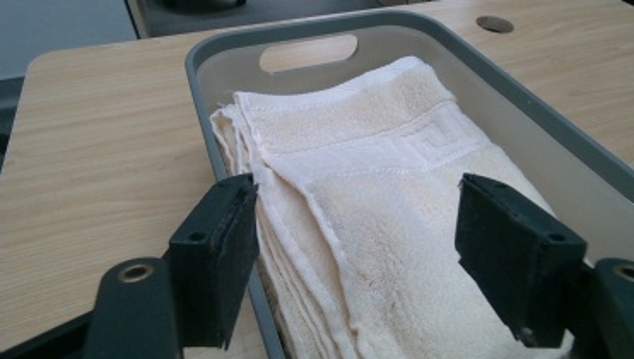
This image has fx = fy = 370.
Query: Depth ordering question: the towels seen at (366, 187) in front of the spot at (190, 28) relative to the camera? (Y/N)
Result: Y.
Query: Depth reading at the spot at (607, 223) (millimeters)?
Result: 196mm.
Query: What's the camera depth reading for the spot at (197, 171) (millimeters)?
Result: 292mm.
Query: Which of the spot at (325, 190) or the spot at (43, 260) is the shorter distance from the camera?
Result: The spot at (325, 190).
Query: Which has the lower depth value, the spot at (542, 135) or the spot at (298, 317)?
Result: The spot at (298, 317).
